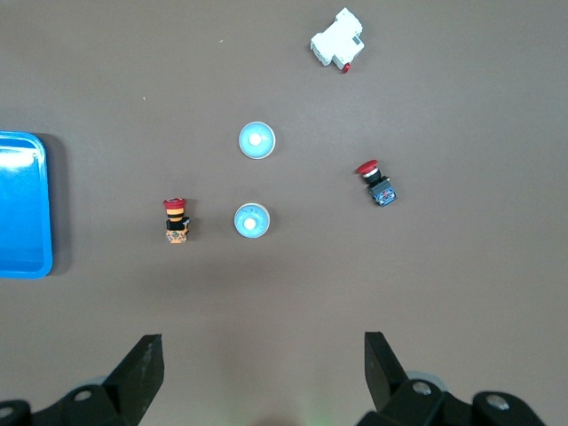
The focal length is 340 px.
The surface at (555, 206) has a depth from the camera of 24 in.
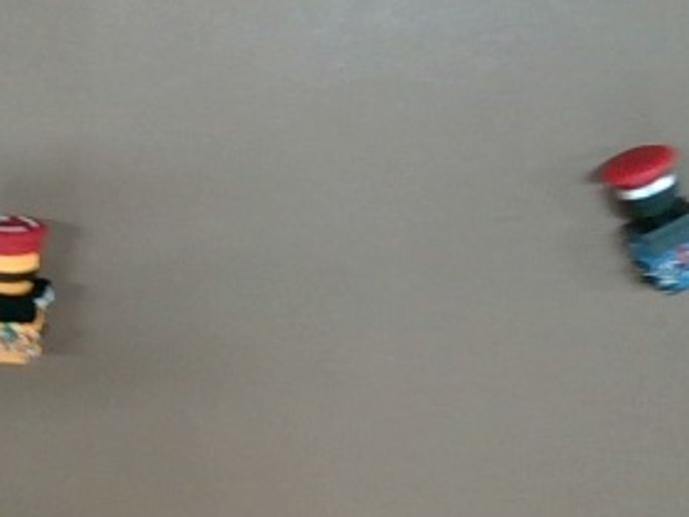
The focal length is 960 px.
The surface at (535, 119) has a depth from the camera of 22 in.
